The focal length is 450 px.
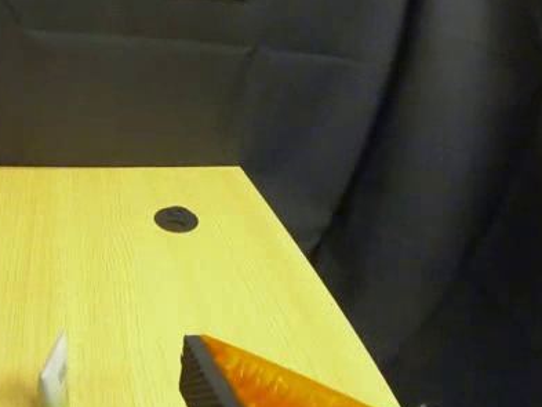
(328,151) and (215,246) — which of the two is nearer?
(215,246)

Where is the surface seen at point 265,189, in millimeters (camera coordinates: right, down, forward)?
(-9, -25, 727)

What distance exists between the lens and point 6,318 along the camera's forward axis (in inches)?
13.13

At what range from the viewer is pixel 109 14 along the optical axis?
42.7cm

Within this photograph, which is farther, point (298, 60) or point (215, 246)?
point (298, 60)

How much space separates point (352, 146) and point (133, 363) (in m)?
0.533

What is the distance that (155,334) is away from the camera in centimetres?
37.8

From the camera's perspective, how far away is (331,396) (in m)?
0.119

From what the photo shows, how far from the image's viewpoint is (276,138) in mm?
665

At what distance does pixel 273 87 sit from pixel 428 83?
0.254 meters

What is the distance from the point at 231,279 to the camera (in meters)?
0.469

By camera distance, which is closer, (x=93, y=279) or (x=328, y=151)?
(x=93, y=279)

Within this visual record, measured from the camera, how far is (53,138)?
510 millimetres

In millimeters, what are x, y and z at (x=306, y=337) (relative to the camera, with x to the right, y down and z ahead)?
(46, 146, 426)

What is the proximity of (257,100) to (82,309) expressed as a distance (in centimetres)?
38.8

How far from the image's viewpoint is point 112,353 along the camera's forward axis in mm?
345

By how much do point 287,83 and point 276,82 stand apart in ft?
0.060
